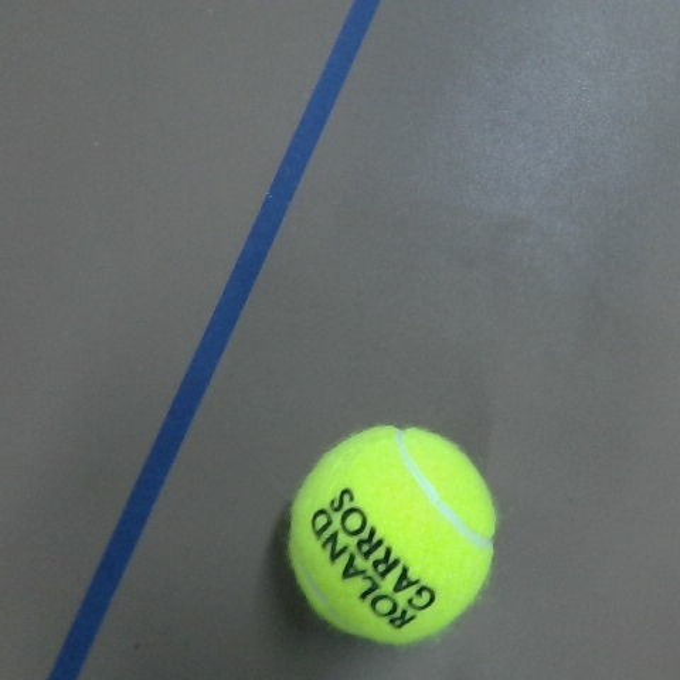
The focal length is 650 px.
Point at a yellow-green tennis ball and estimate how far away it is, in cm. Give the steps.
Position in the image: (394, 513)
Opposite edges: (381, 642), (402, 429)
Span in the image = sqrt((402 - 381)^2 + (642 - 429)^2) = 214 px
True span: about 6.6 cm
Distance = focal length * true span / span in the image = 650 * 6.6 / 214 = 20.0 cm
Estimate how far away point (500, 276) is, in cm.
26.8
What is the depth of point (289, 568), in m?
0.254
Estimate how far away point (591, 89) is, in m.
0.278
